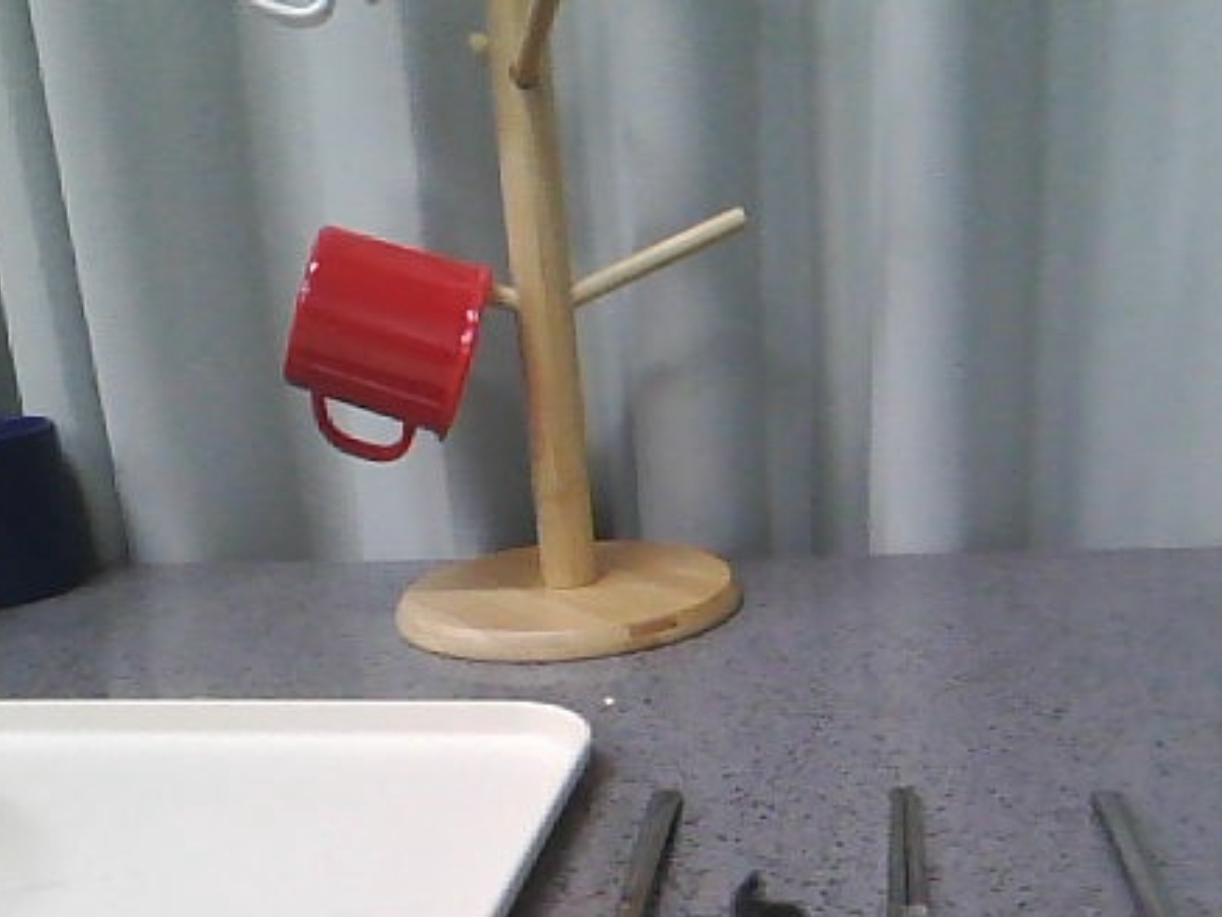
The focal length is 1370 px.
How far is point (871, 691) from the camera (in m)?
0.50
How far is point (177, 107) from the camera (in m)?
0.66
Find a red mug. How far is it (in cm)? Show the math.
Pixel: (381, 336)
Opposite edges: (292, 327), (465, 373)
Size in pixels = √((465 − 292)² + (373 − 327)²) = 179 px
Real size ≈ 6.6 cm
Depth = focal length × real size / size in pixels = 1370 × 6.6 / 179 = 50.5 cm
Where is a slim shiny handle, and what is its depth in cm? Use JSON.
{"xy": [1108, 803], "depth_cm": 39.4}
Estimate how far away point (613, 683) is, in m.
0.51
